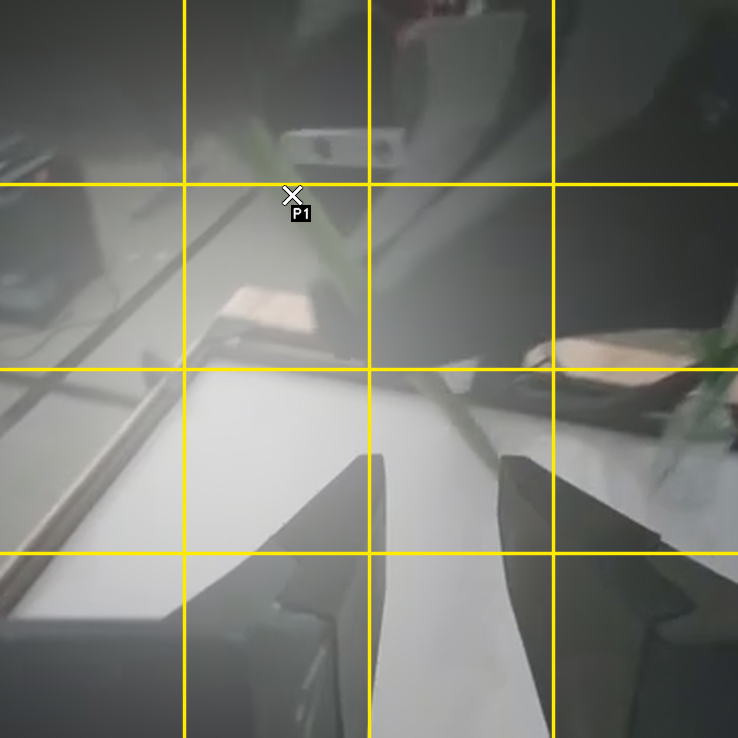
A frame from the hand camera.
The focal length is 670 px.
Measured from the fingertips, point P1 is 5.3 cm away.
